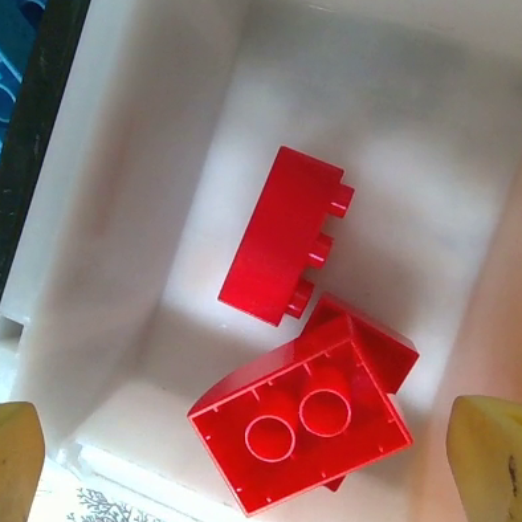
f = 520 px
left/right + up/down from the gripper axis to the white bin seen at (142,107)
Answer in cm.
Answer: 2.4 cm to the left; 4.5 cm up
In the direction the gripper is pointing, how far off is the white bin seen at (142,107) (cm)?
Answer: 5.6 cm
